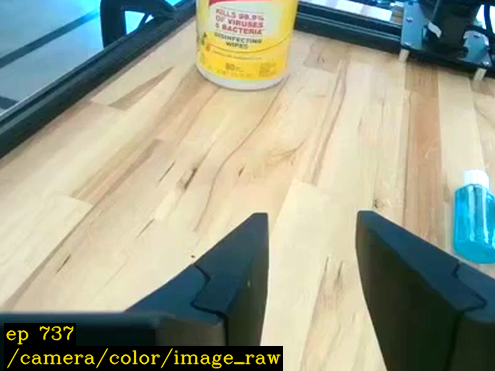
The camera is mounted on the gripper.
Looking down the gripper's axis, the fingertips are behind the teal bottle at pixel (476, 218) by 18.9 centimetres.
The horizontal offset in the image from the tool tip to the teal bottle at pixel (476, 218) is 14.5 centimetres right.
